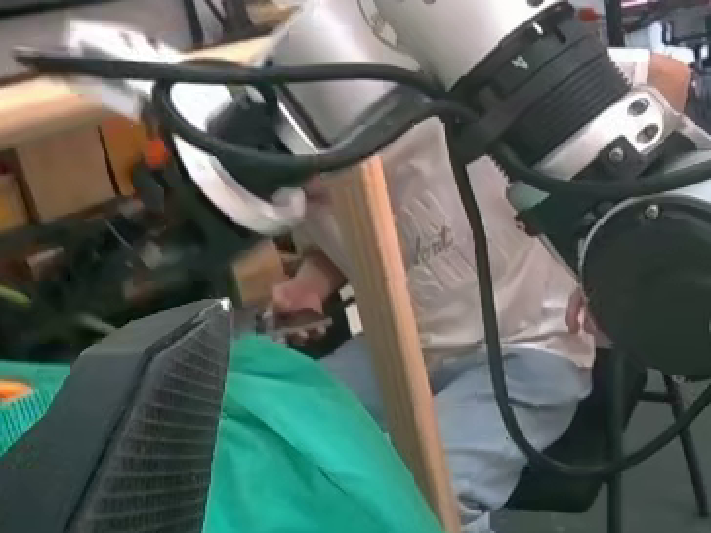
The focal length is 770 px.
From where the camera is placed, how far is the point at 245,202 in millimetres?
315

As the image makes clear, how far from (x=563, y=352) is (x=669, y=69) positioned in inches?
14.77

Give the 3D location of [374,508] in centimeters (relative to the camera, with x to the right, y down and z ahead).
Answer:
(0.8, 10.8, 34.6)

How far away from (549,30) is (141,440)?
9.69 inches

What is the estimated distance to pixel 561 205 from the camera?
28.7 centimetres

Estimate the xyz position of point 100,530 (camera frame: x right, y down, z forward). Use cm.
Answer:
(-2.1, 2.2, 6.6)

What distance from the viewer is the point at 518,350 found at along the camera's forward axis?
3.209 feet

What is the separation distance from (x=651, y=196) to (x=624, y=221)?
0.013 metres

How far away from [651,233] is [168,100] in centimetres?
17.7

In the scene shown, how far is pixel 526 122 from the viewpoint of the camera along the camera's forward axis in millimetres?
284

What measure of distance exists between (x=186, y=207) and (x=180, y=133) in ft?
0.135

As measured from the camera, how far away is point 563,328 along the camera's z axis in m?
0.980

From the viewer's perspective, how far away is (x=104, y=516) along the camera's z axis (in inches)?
2.63

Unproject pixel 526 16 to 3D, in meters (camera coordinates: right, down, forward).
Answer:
(0.062, -0.092, 0.278)

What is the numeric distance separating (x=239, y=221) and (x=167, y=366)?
234 millimetres

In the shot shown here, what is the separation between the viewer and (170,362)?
0.085m

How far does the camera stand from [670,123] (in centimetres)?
27.9

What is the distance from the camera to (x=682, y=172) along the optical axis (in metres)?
0.260
